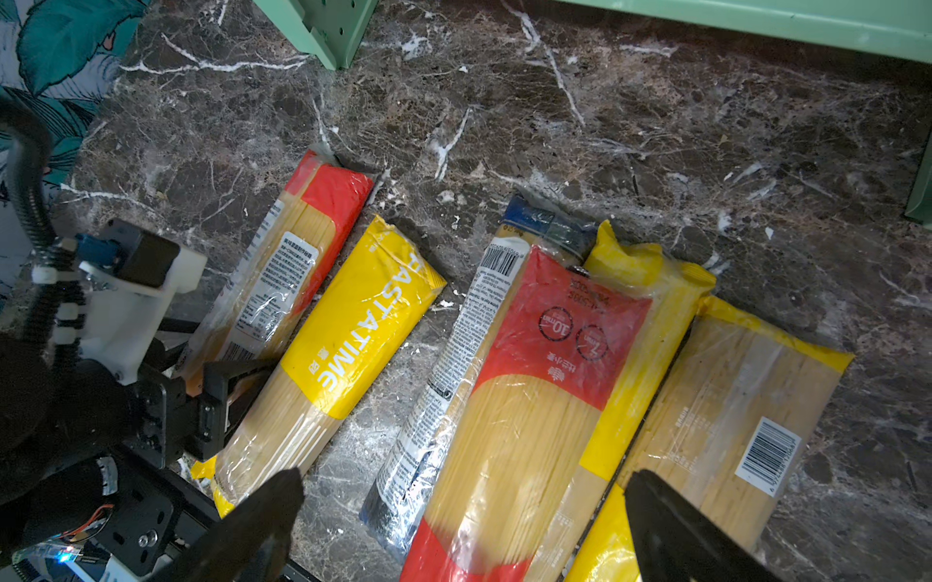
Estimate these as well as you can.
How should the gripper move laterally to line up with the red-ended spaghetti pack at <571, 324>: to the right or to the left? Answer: Right
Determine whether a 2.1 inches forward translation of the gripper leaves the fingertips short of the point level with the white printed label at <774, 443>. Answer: Yep
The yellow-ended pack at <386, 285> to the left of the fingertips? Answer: Yep
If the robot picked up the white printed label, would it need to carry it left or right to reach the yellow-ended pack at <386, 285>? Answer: Left
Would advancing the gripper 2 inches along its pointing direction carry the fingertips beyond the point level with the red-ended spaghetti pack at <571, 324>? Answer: Nope
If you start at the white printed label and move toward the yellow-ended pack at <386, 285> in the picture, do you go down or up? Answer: Up
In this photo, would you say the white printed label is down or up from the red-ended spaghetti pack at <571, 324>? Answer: Down
